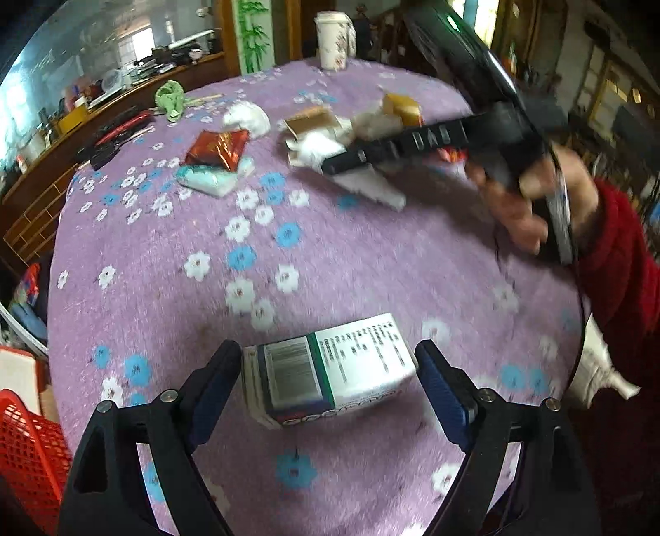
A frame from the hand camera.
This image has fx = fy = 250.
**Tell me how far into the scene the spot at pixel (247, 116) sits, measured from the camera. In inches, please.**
It's 10.1 in away.

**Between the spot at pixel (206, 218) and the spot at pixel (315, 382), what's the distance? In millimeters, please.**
Best guess: 181 mm.

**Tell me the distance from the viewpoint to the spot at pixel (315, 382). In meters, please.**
0.091 m or so.

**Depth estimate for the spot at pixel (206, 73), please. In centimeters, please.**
I'd say 56.6 cm.

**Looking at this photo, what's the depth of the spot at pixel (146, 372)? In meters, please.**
Close to 0.131 m.

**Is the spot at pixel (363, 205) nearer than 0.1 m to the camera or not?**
No

